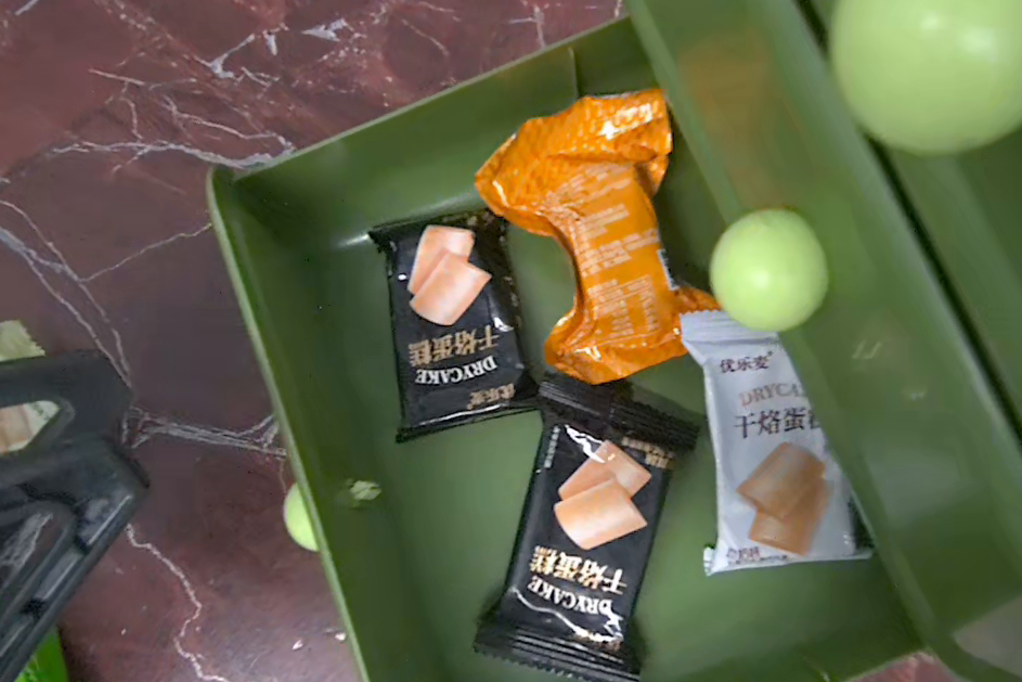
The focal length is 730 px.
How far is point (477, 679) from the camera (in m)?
0.247
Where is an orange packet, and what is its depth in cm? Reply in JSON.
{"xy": [576, 172], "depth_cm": 24.7}
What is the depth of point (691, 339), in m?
0.238
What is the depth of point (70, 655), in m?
0.255
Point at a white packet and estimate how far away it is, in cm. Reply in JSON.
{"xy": [785, 502], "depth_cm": 23.5}
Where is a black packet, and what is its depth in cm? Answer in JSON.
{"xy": [467, 381], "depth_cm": 24.8}
